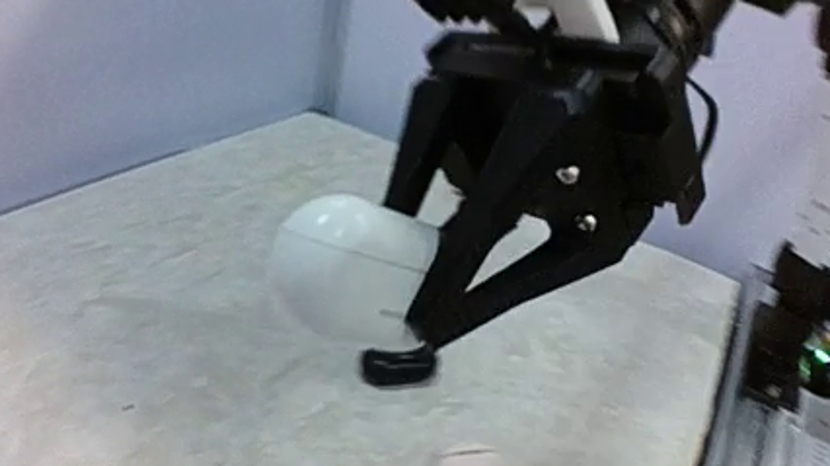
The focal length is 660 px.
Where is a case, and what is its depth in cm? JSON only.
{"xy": [347, 268], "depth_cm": 17.4}
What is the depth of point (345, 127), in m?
1.030
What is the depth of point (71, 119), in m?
0.727
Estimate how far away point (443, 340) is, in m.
0.198
